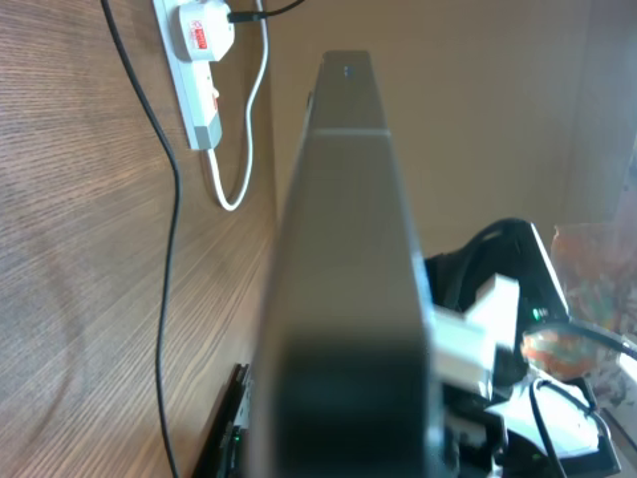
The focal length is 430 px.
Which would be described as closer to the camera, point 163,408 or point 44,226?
point 44,226

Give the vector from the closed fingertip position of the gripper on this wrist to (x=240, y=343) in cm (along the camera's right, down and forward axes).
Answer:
(-12.7, 13.2, 59.8)

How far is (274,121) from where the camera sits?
90.9 cm

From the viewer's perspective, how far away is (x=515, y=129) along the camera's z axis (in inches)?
34.06

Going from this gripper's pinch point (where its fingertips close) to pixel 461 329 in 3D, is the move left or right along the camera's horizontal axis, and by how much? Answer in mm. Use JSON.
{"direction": "right", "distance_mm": 46}

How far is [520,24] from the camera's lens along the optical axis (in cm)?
79.9

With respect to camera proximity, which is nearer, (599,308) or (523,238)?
(523,238)

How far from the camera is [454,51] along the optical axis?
2.702 ft

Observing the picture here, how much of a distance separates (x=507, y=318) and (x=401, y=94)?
777 mm

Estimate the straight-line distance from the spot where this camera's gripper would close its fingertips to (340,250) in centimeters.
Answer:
5.5

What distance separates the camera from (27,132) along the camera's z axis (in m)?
0.249

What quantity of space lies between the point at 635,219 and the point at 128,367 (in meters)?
2.716

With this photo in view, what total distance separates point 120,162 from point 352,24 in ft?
2.085

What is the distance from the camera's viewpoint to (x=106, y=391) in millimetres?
328

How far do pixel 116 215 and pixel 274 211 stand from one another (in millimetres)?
614

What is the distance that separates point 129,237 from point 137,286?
4.3cm

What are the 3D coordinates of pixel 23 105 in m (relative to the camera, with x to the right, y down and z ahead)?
(-0.162, -0.074, 0.246)

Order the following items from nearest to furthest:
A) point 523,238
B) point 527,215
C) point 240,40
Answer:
point 523,238 < point 240,40 < point 527,215

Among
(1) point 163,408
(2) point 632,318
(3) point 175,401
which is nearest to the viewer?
(1) point 163,408

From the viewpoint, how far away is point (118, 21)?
33.7 cm

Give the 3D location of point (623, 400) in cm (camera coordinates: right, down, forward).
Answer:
(198.9, 105.3, 265.7)

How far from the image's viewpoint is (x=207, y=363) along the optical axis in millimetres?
542

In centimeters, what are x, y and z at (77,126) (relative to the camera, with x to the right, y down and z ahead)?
(-15.7, -7.4, 29.1)

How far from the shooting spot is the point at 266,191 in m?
0.869

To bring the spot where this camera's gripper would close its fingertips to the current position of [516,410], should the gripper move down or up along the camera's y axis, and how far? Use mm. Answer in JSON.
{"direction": "down", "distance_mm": 106}

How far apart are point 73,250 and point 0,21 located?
13.3 cm

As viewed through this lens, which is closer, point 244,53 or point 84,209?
point 84,209
